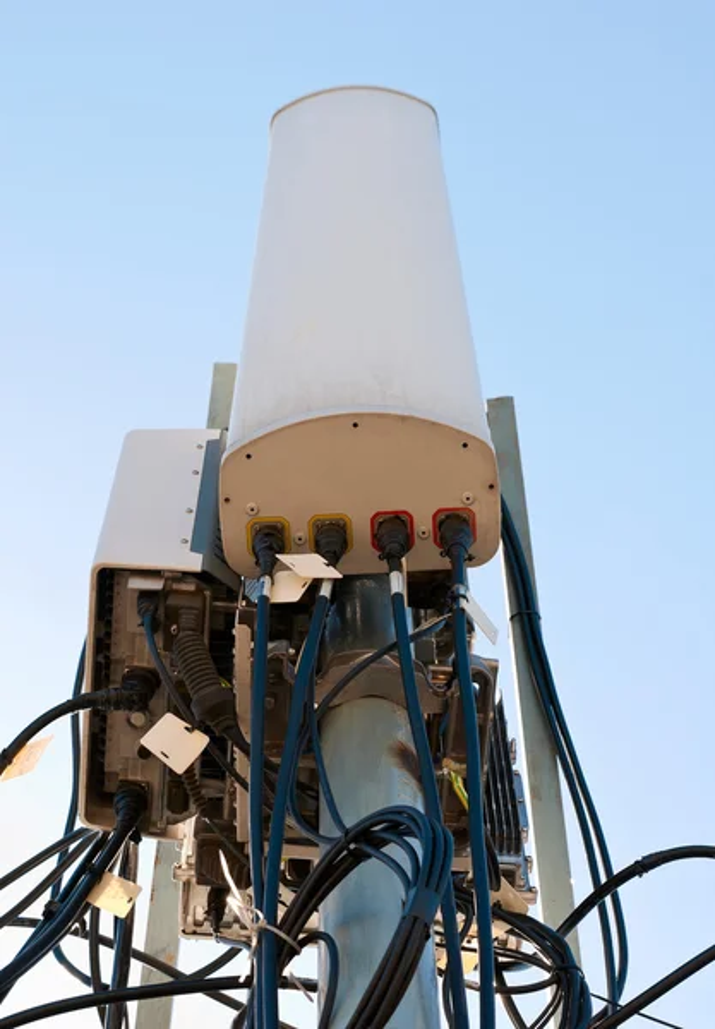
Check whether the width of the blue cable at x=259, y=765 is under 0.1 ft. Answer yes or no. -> Yes
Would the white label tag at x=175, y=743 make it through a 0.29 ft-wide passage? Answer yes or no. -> Yes
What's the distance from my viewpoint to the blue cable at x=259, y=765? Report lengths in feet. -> 6.0 ft
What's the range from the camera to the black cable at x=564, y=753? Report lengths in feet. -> 7.8 ft
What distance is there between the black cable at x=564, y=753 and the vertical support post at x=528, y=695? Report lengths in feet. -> 0.4 ft
